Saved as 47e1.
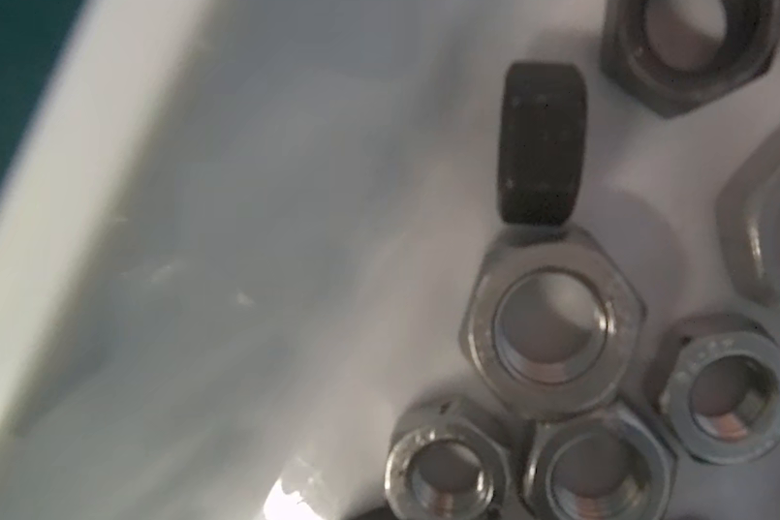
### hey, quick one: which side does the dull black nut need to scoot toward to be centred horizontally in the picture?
Left.

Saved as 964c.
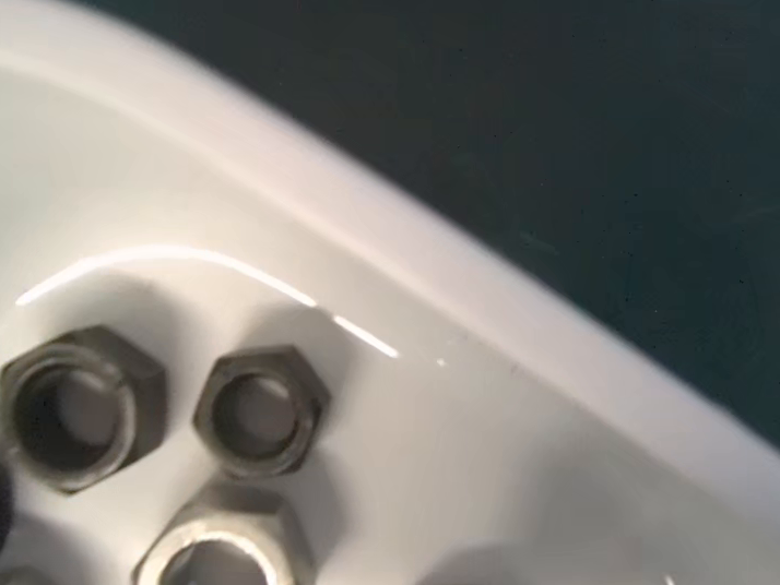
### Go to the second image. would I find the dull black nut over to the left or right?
Left.

